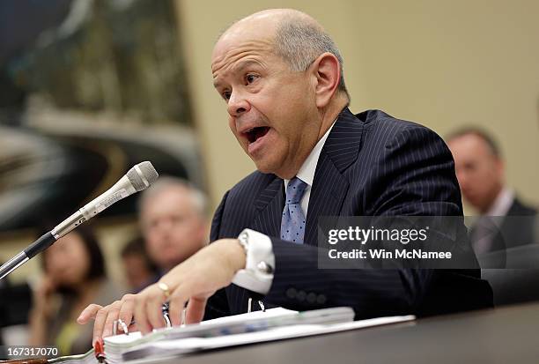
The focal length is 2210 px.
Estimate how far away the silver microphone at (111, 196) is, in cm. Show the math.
Opposite edges: (56, 238), (152, 164)
Real span parallel to the image plane ≈ 15.8 cm
Apparent span = √((152 − 56)² + (238 − 164)²) = 121 px
Depth = focal length × real span ÷ apparent span = 2210 × 15.8 ÷ 121 = 288.6 cm
